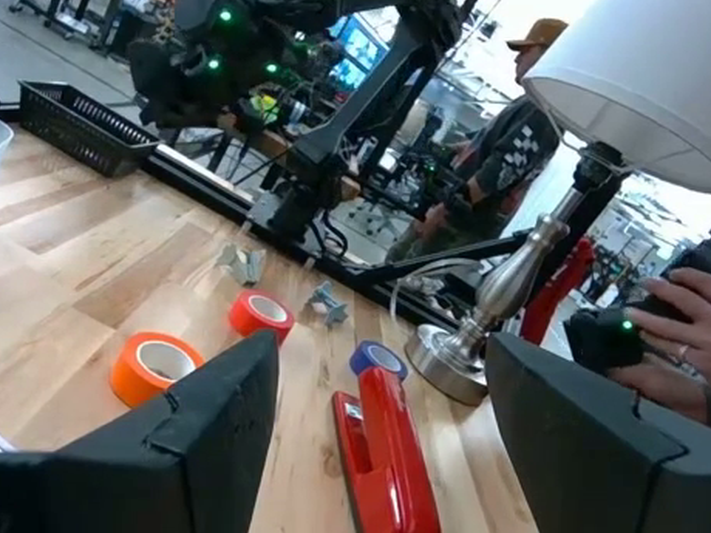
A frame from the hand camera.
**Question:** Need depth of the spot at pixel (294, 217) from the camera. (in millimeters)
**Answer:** Approximately 756 mm

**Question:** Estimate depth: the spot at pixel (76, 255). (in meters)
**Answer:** Approximately 0.446 m

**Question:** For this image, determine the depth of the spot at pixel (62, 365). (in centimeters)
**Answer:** Approximately 32.8 cm

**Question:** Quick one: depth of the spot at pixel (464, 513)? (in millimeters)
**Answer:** Approximately 444 mm

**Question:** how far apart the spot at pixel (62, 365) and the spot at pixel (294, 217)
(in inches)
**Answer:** Approximately 18.2 in

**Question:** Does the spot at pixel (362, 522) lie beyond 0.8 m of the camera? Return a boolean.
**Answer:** False

